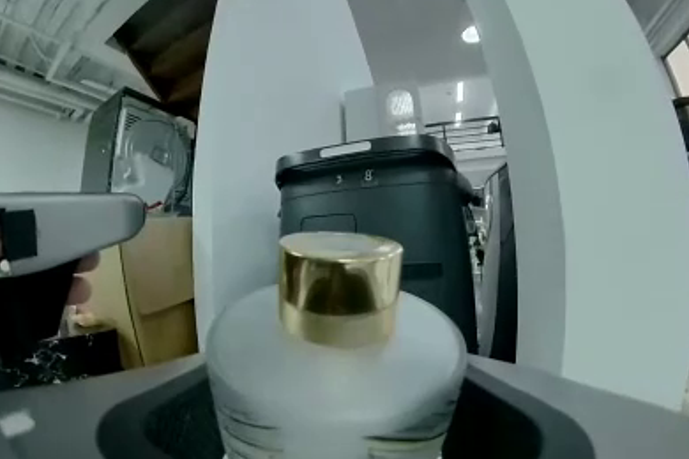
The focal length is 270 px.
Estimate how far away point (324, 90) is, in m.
1.578
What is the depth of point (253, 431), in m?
0.051
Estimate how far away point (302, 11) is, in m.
1.356
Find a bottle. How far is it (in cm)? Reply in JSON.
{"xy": [336, 371], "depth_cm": 5.5}
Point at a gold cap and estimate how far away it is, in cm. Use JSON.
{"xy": [336, 278], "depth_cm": 5.5}
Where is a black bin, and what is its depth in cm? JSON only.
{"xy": [400, 189], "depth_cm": 64.2}
